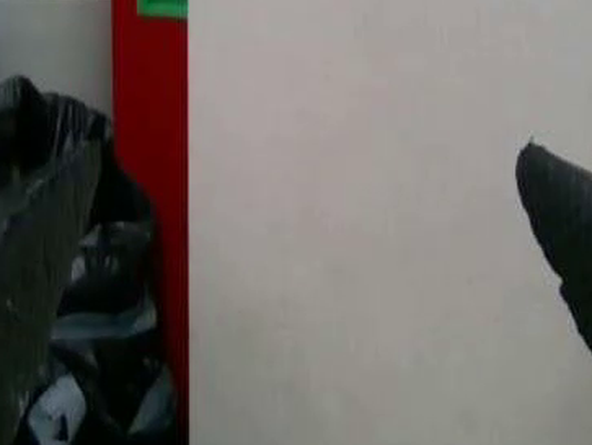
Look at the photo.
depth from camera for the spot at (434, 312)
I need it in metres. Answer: 0.454 m
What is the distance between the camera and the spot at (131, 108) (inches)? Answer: 24.9 in
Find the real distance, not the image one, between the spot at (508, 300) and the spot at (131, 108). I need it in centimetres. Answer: 44.7 cm
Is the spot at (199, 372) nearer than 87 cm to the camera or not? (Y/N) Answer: Y
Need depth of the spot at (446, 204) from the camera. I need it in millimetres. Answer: 428 mm
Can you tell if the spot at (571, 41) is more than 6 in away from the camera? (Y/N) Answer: Y
